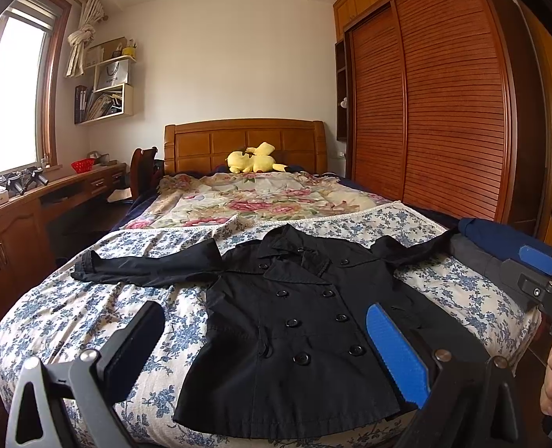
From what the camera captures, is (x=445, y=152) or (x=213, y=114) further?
(x=213, y=114)

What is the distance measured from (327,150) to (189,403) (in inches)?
92.07

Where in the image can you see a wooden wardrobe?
[438,103]

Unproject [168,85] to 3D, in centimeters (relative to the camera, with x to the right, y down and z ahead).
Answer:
(-96.9, -128.7, 178.3)

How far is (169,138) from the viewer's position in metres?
1.894

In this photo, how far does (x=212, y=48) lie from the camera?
5.719ft

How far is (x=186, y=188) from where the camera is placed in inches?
62.64

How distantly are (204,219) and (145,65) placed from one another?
184.1 centimetres

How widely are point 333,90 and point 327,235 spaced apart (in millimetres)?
1887

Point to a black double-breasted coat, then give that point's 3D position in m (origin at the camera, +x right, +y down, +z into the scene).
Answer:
(293, 318), at (0.034, 0.177, 0.427)

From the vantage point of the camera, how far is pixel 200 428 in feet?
0.642

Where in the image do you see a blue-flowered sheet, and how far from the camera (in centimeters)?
(84, 310), 39.3 centimeters

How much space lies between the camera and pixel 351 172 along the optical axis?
1.911m

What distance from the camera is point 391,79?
3.967ft

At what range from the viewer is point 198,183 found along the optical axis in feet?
5.445

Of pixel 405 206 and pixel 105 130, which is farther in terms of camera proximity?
pixel 105 130

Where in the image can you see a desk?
(13, 224)

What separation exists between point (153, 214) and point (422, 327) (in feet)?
3.866

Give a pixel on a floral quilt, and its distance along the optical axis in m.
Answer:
(260,206), 1.272 m

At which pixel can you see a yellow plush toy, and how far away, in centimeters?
[252,161], 189.8 centimeters

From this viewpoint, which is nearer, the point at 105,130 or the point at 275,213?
the point at 275,213

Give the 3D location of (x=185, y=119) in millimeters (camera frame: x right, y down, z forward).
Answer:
(-813, -962, 1931)

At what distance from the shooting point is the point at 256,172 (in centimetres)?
185.5
